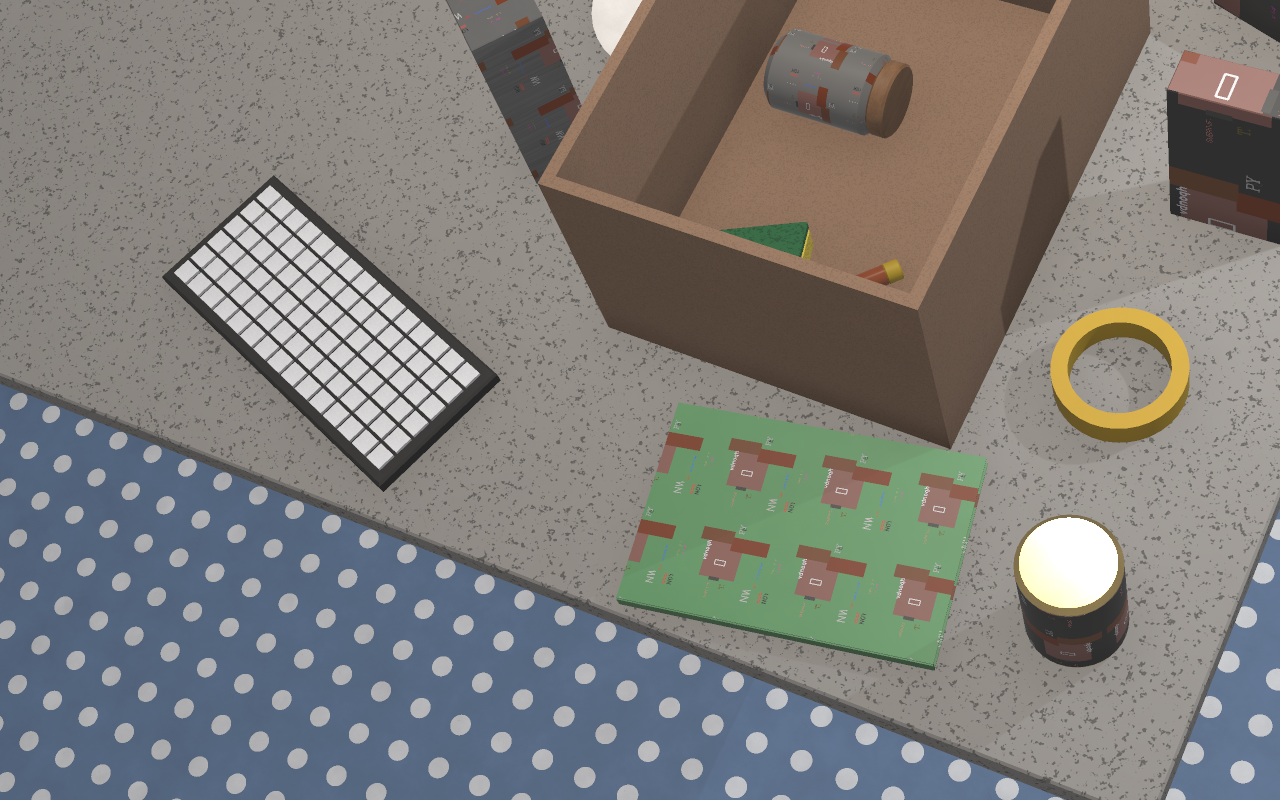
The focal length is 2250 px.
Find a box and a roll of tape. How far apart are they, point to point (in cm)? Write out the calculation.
Box: pixel (521, 73), depth ≈ 177.0 cm
Roll of tape: pixel (1115, 328), depth ≈ 169.9 cm
Gap across the image ≈ 49.5 cm
Depth gap = 177.0 - 169.9 = 7.1 cm
Total distance = √(gap across the image² + depth gap²) = √(49.5² + 7.1²) = 50.0 cm
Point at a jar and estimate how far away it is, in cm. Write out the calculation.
Pixel: (838, 84)
Edge pixels: (767, 63), (908, 104)
Apparent size = √((908 - 767)² + (104 - 63)²) = 147 px
True size ≈ 11.8 cm
Depth = focal length · true size / apparent size = 2250 · 11.8 / 147 = 180.6 cm
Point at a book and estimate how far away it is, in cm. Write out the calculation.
Pixel: (805, 534)
Edge pixels: (648, 498), (961, 564)
Apparent size = √((961 - 648)² + (564 - 498)²) = 320 px
True size ≈ 24.5 cm
Depth = focal length · true size / apparent size = 2250 · 24.5 / 320 = 172.3 cm
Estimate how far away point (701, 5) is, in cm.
174.9
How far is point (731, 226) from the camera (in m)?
1.829
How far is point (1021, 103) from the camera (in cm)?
156.7
